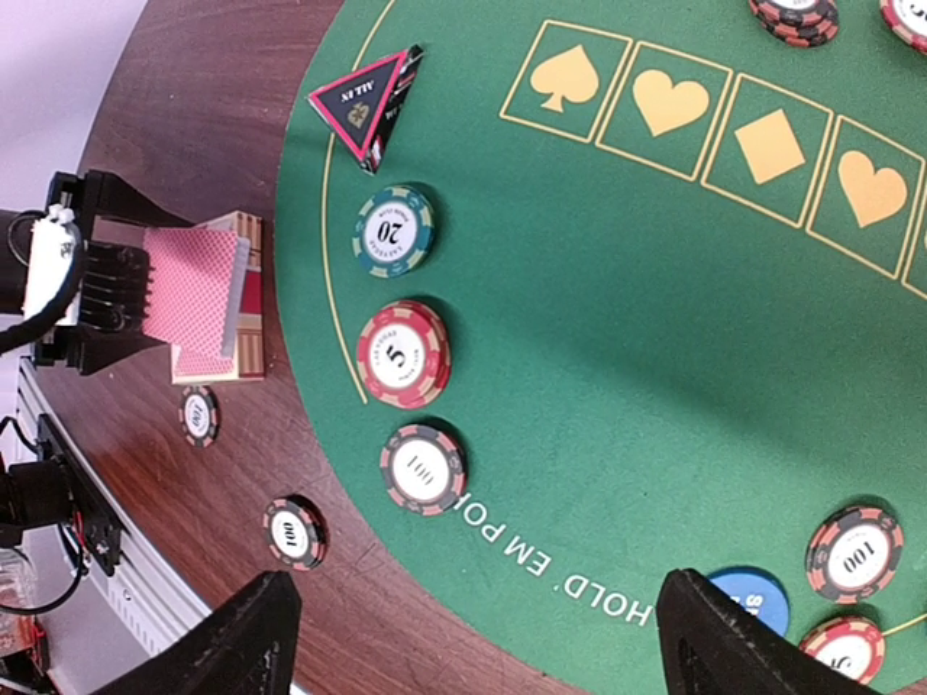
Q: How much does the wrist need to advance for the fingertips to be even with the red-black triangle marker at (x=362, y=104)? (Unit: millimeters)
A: Close to 181 mm.
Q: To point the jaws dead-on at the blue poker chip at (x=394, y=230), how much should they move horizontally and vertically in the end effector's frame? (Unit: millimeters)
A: It's 35 mm left and 49 mm up in the gripper's frame.
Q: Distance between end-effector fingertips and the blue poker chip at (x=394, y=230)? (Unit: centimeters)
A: I'd put it at 15.8 cm.
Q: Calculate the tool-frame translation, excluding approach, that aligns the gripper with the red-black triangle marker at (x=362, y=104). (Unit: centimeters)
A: Move 5.5 cm left and 10.7 cm up.
